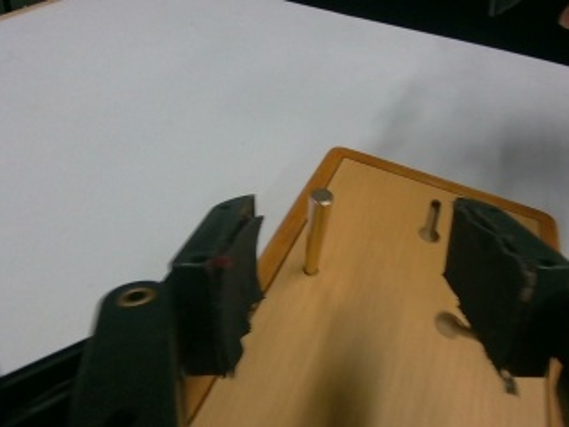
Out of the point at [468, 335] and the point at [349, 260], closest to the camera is the point at [468, 335].
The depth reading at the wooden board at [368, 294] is 14.6cm.
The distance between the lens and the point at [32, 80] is 28.6cm.
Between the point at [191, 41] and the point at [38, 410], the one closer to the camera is the point at [38, 410].
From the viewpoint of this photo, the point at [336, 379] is 12.4cm away.
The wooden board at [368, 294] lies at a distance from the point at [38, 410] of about 10.9cm.
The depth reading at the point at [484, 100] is 30.1cm.
